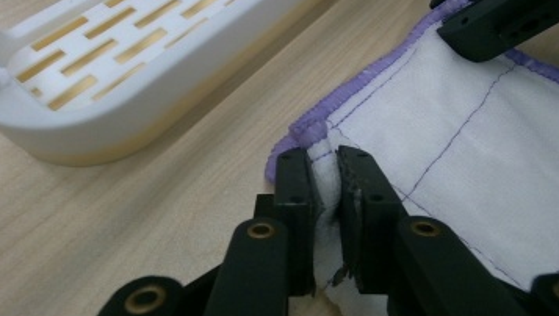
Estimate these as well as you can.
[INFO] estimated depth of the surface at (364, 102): 11.4 cm
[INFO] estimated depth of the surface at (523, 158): 10.2 cm
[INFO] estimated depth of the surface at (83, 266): 10.4 cm
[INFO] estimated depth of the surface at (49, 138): 10.1 cm
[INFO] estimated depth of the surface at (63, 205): 11.2 cm
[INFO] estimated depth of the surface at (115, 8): 13.7 cm
